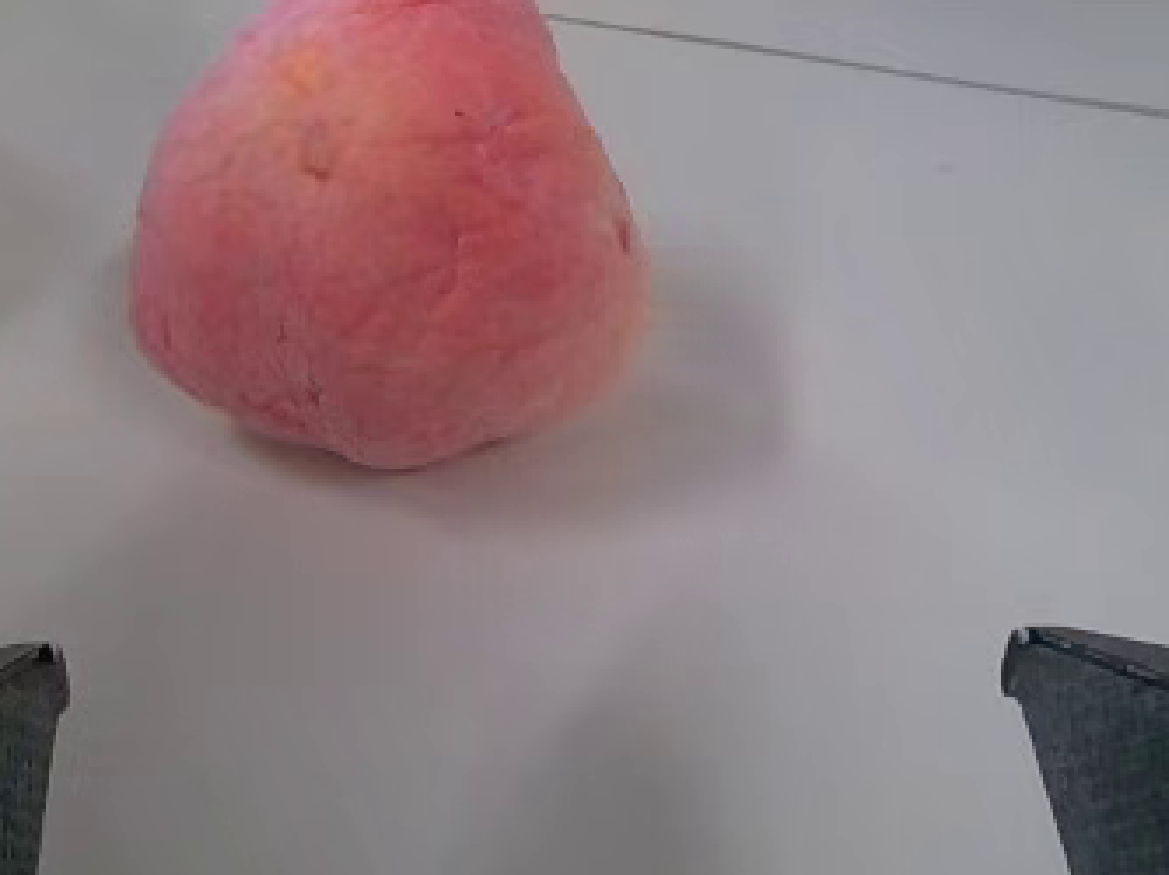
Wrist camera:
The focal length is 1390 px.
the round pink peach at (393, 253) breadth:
63 mm
